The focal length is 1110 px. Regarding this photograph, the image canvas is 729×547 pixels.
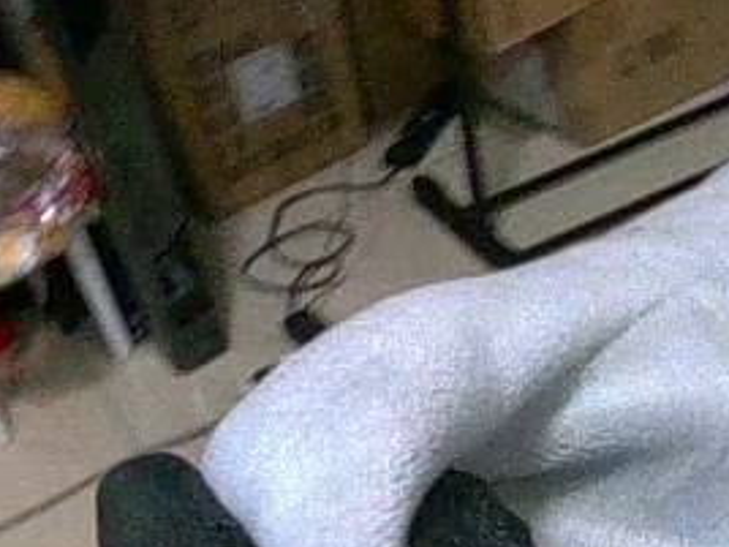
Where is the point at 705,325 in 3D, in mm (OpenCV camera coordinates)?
(34, 6, 118)

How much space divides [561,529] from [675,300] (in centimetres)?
3.4

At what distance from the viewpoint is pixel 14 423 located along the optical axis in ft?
4.381

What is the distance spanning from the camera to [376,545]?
2.70 inches

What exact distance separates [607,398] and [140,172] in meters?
1.161

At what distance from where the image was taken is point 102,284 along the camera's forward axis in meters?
1.321

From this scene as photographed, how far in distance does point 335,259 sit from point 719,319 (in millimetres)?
1336

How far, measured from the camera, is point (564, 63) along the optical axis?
1.470 m

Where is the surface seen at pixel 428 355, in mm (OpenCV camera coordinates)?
(5, 6, 87)

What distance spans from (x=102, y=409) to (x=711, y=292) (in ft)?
4.121

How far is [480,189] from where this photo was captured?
1346mm

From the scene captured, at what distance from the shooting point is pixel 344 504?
0.071 metres

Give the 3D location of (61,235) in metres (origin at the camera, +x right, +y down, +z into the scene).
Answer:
(-0.333, -0.042, 1.196)

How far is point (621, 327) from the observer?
115 millimetres

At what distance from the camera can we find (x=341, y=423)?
0.078m

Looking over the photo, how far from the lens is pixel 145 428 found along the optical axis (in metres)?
1.276
